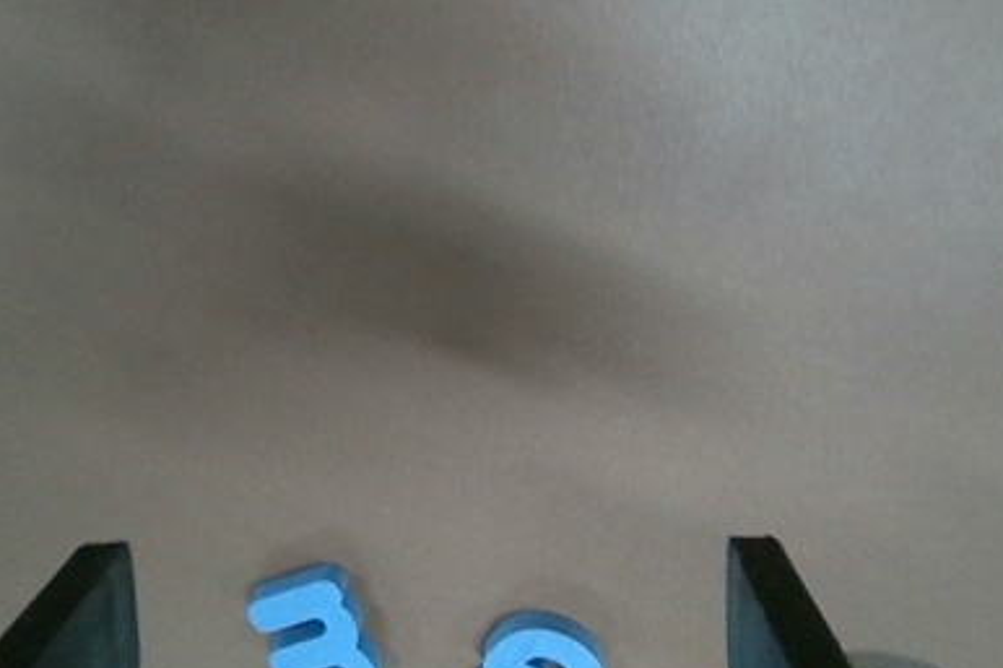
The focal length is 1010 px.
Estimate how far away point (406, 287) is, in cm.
23.2
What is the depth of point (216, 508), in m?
0.244
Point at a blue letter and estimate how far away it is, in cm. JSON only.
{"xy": [328, 658], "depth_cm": 24.4}
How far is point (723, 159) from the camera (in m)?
0.226
